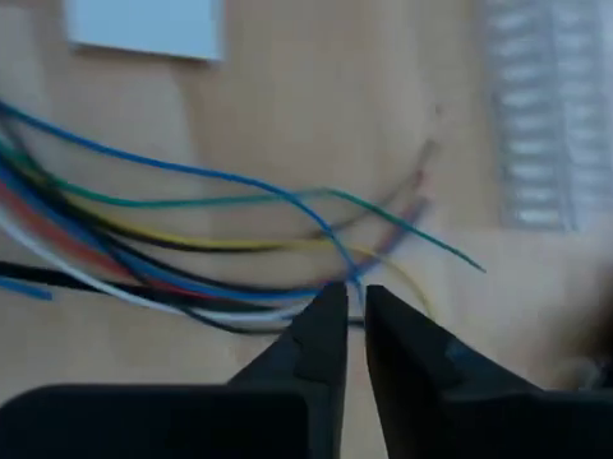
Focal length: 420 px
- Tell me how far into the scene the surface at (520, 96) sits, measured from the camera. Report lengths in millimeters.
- 244 millimeters
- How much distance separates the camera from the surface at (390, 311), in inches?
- 3 inches
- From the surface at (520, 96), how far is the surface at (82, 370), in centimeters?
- 26 centimeters
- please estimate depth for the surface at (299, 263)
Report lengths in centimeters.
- 19 centimeters
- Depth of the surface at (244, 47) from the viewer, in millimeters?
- 167 millimeters
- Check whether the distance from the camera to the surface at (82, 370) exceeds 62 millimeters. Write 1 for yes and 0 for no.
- 1
